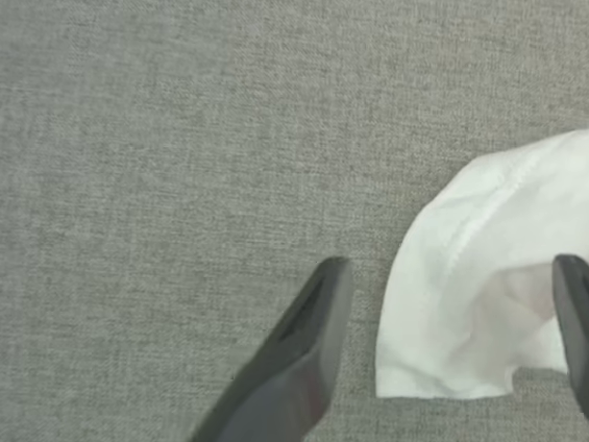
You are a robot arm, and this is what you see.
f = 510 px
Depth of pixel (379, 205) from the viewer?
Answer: Pixel (379, 205) sits about 15.8cm away.
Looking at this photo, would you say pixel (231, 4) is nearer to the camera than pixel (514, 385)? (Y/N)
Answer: N
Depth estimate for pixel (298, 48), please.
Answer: Somewhere near 17.1cm.
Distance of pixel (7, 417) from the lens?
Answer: Around 16.1cm.
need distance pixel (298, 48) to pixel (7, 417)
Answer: The distance is about 13.7cm.
